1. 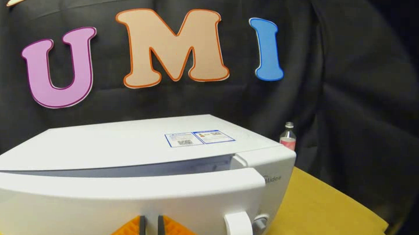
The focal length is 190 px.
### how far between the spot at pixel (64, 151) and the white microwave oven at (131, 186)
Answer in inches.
It comes to 5.5 inches.

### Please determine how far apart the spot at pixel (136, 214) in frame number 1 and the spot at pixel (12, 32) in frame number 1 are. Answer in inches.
About 35.1 inches, straight-line.

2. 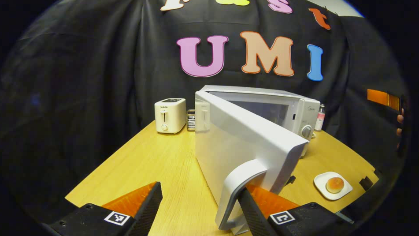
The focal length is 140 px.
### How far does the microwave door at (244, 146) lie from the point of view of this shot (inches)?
6.4 inches or so.

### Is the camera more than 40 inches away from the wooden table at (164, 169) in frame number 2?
no

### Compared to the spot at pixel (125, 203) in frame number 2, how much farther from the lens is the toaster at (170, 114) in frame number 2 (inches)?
The toaster at (170, 114) in frame number 2 sits 22.3 inches further back.

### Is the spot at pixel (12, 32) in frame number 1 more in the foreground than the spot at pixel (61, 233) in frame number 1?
no

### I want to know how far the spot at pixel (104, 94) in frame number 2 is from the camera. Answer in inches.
It's about 23.7 inches away.

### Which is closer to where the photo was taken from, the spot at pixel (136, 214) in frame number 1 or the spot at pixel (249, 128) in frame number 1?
The spot at pixel (136, 214) in frame number 1, by the look of it.

